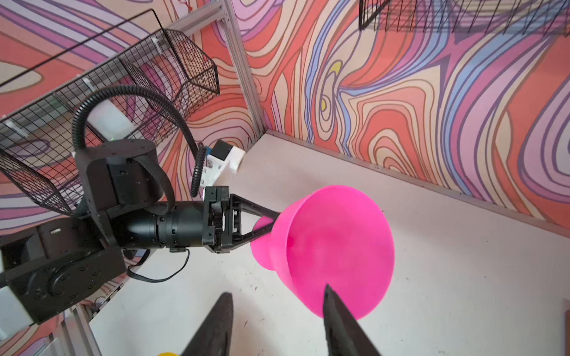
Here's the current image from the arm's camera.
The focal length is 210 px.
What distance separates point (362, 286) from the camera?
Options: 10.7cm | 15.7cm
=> 15.7cm
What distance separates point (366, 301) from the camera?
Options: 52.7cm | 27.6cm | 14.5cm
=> 14.5cm
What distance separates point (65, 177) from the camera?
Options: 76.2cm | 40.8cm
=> 40.8cm
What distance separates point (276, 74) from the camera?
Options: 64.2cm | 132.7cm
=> 64.2cm
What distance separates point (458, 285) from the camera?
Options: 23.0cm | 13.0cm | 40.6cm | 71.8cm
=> 40.6cm
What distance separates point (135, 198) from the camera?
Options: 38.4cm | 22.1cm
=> 22.1cm
